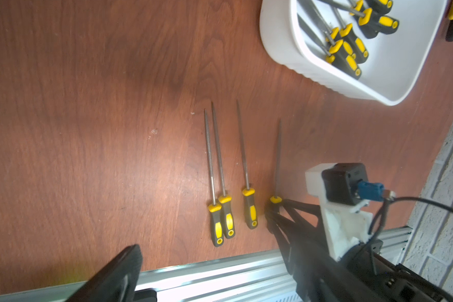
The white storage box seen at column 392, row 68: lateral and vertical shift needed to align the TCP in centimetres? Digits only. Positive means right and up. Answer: 25.8, 7.5
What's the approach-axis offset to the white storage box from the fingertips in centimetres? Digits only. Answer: 22.6
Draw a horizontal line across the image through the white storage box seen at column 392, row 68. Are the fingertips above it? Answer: no
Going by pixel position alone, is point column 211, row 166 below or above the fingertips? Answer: above
